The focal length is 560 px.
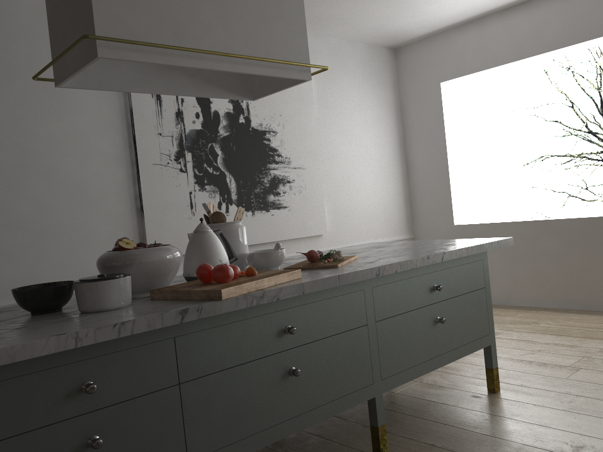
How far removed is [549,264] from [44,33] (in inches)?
151

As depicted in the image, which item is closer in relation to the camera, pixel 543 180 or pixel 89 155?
pixel 89 155

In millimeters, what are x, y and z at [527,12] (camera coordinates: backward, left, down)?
(-4271, -1734, -1636)

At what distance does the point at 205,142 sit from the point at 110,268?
7.08ft

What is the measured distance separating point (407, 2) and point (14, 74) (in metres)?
2.67

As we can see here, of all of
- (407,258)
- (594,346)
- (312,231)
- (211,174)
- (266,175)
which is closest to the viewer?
(407,258)

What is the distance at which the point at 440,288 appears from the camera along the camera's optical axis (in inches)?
91.5

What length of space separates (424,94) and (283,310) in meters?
3.74

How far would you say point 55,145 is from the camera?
10.4ft

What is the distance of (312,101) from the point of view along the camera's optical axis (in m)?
4.44

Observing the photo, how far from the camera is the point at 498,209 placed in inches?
199

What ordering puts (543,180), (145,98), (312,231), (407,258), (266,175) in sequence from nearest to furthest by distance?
(407,258)
(145,98)
(266,175)
(312,231)
(543,180)

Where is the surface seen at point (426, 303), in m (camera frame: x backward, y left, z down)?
(-2.30, -0.51, 0.32)

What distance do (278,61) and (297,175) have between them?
86.1 inches

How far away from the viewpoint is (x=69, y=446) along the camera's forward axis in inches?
53.2

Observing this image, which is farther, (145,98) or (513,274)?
(513,274)

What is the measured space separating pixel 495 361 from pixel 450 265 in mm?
578

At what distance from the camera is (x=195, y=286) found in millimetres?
1686

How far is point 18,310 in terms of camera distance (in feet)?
5.87

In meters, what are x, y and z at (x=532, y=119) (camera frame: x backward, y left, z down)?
(-4.74, -1.96, -0.90)

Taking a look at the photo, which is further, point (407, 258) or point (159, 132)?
point (159, 132)

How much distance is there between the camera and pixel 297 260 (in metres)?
2.57

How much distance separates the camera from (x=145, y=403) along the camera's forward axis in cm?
148
